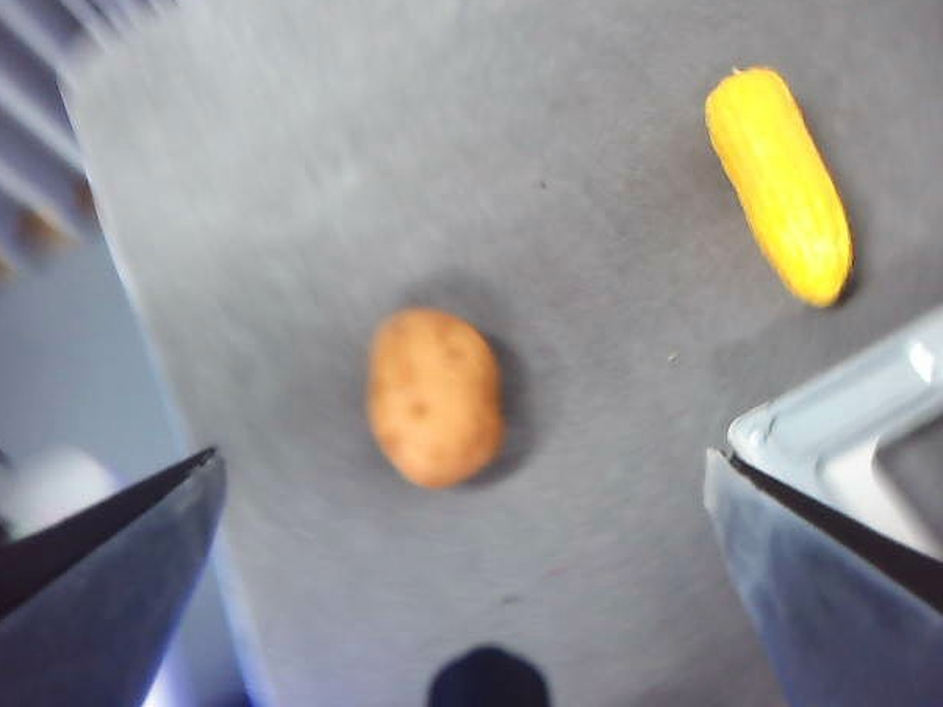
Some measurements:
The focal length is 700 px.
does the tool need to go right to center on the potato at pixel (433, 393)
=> nope
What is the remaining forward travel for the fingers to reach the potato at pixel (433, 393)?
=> 17 centimeters
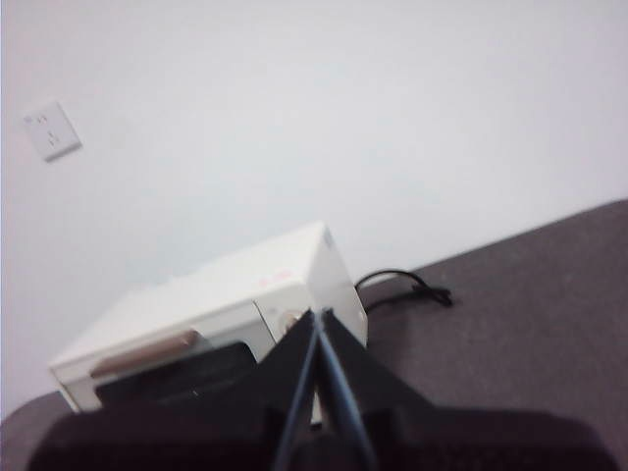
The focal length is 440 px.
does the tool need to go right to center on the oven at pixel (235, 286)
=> nope
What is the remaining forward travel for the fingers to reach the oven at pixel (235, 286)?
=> 37 centimeters
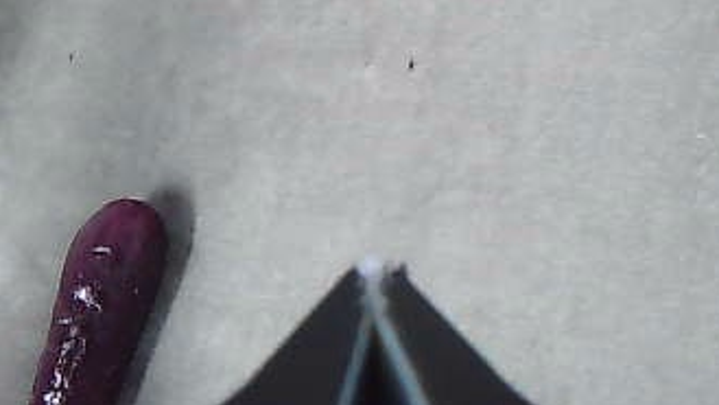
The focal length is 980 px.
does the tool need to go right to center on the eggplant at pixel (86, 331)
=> nope
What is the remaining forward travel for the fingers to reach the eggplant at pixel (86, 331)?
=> 28 centimeters
